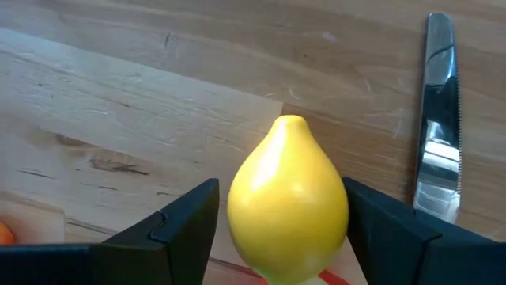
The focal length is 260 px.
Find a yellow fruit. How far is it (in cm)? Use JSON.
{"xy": [287, 209], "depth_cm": 7.8}
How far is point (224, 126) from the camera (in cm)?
11.0
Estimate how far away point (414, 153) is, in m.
0.101
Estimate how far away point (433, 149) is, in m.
0.097
